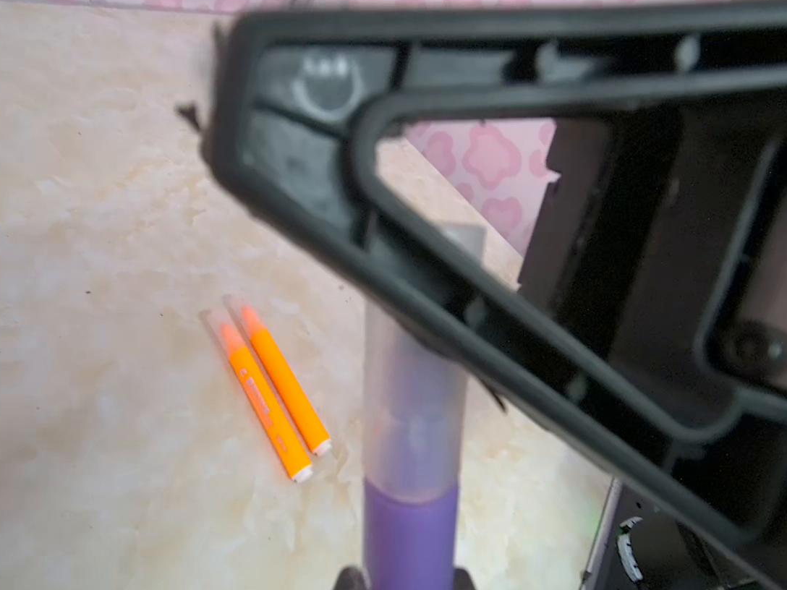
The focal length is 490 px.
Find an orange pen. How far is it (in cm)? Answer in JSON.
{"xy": [270, 413], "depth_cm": 33.3}
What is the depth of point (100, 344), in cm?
31.4
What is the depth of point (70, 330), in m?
0.310
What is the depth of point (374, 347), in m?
0.069
